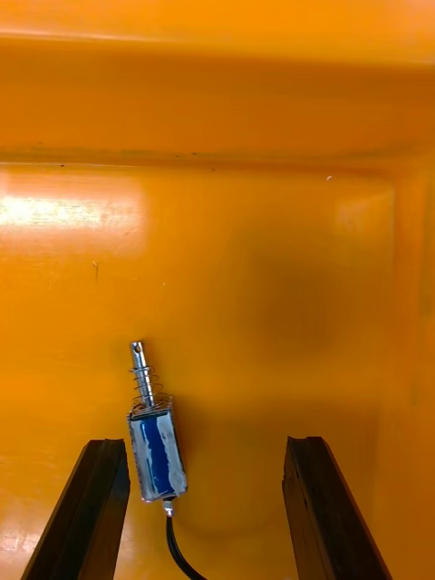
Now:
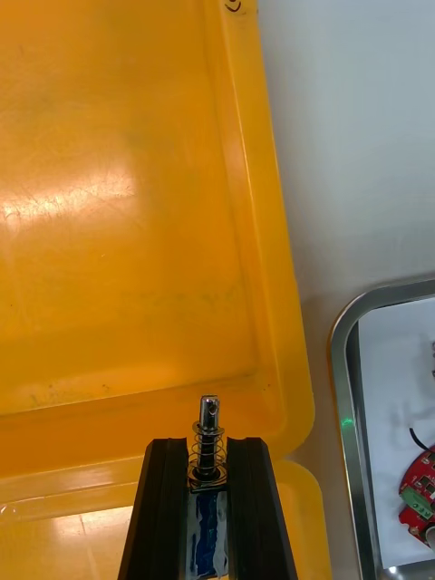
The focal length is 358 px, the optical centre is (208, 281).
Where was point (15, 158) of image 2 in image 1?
[43, 432]
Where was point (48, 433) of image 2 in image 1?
out of view
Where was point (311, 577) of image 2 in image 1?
out of view
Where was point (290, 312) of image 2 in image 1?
out of view
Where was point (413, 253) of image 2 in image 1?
out of view
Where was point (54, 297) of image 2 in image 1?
out of view
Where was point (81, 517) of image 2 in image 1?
out of view
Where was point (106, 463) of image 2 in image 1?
out of view
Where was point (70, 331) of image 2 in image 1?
out of view
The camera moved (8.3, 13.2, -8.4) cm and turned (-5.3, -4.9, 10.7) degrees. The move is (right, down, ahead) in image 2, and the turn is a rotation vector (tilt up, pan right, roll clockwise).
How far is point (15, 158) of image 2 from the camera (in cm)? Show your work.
In image 1: (43, 432)
Lens distortion: small
Corrected for the turn = (43, 432) rotated by (5.3, 4.9, -10.7) degrees = (109, 414)
Shift in y = 414 - 158 = 256 px
Pixels from centre = 414 - 281 = 133 px
Depth = (focal length · move down - pixels from centre · move ahead) / shift = (358 · 13.2 - 133 · (-8.4)) / 256 = (4725.6 - (-1117.2)) / 256 = 5842.8 / 256 = 22.8 cm
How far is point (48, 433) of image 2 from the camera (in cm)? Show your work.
In image 1: out of view, so can't triangulate
Depth ≈ 22.3 cm
